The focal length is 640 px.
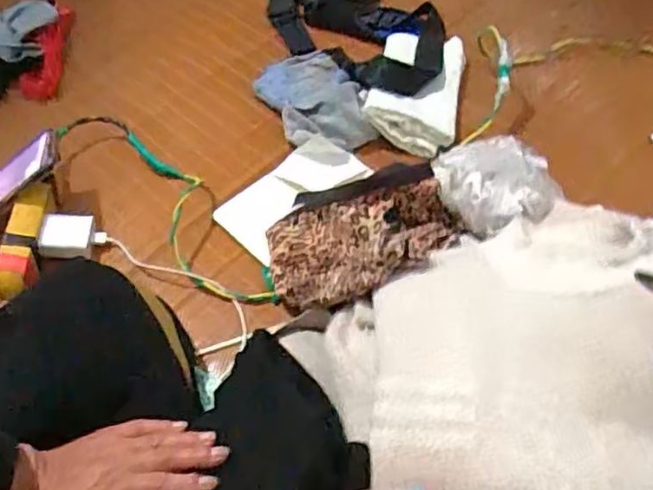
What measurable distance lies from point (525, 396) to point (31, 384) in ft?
1.92

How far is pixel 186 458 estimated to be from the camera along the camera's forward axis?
1.816ft

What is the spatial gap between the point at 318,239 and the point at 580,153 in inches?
14.70

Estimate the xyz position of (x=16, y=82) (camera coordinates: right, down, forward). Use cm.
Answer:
(-49.5, -25.8, 100.0)

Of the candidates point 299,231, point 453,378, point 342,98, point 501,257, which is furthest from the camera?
point 342,98

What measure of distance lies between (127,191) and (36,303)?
191 mm

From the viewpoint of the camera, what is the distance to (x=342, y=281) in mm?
608

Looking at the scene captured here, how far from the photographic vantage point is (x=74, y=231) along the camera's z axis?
74.5cm

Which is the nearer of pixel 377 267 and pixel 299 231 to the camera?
pixel 377 267

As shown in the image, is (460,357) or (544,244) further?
(544,244)

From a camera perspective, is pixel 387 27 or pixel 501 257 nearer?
pixel 501 257

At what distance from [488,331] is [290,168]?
1.295 feet

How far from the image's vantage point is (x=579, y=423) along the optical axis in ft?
1.44

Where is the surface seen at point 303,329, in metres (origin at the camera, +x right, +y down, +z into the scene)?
(-0.023, 0.085, 0.644)

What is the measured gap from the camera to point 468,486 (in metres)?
0.42

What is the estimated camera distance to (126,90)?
97.5 cm

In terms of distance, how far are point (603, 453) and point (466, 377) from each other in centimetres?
9.8

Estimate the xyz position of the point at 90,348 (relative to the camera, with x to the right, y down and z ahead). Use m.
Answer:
(-0.288, 0.126, 0.765)

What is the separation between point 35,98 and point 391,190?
2.062 feet

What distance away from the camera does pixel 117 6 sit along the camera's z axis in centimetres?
123.2

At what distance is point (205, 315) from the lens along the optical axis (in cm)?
71.5

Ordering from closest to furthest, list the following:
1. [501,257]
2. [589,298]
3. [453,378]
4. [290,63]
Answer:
1. [453,378]
2. [589,298]
3. [501,257]
4. [290,63]

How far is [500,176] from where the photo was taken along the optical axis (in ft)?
2.33
